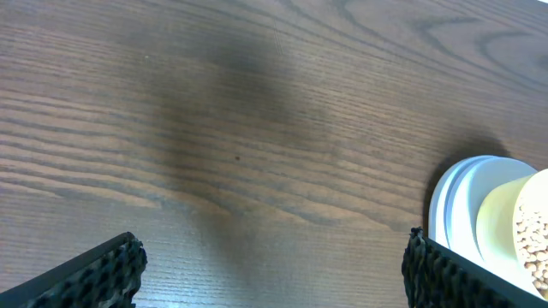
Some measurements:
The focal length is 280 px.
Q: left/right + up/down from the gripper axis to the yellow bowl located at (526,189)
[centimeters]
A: Right: 20.6 cm and down: 5.3 cm.
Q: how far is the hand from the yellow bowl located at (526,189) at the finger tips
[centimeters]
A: 24.4 cm.
